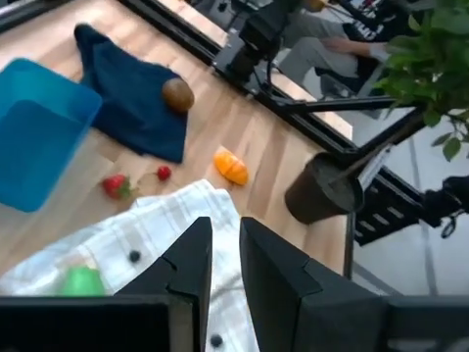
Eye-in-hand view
**Question:** Left or right of the claw is the strawberry at (116, 184)? Reply in plain English.
**Answer:** For the strawberry at (116, 184), it's left.

**Question:** From the fingertips, how far forward (along the gripper axis) is the strawberry at (116, 184)? Reply in plain English.
**Answer:** Approx. 0.314 m.

**Question:** Would the gripper have to move left or right to meet the cloth at (135, 120)? Reply in plain English.
**Answer:** Confirmed: left.

**Question:** fingertips to the cloth at (135, 120), forward component along the gripper's axis only? Reply in plain English.
**Answer:** Approximately 0.429 m.

